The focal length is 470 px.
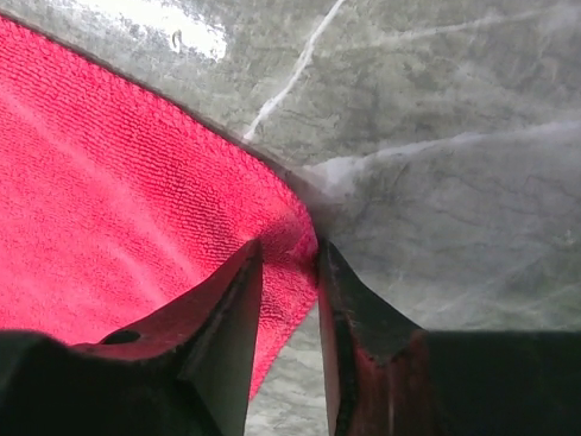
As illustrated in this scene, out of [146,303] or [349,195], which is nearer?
[349,195]

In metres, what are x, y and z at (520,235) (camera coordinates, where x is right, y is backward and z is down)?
(0.067, -0.133, 0.005)

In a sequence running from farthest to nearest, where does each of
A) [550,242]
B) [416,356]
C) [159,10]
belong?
[550,242], [159,10], [416,356]

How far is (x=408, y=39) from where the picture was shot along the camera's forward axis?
0.106 m

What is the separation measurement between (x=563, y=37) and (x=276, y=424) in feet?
0.633

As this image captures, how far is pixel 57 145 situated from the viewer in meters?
0.140

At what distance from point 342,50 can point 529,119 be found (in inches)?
1.94

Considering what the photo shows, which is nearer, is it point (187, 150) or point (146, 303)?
point (187, 150)

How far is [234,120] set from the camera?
128 millimetres

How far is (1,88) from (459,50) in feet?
0.405

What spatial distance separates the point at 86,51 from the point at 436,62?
91 millimetres

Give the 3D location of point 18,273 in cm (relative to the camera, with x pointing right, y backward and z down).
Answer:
(-10.4, -18.2, 2.1)

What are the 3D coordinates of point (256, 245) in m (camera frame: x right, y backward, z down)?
(-0.010, -0.145, 0.008)

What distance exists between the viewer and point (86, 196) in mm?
151

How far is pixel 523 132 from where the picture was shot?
0.376ft

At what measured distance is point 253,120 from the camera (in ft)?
0.415

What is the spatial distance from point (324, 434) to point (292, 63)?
6.75 inches

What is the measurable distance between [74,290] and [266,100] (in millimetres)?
113

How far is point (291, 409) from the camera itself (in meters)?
0.209

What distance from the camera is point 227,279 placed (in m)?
0.110

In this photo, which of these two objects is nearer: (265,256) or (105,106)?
(105,106)

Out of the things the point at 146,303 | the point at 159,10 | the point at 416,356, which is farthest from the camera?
the point at 146,303

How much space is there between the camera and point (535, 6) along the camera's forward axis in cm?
9.7
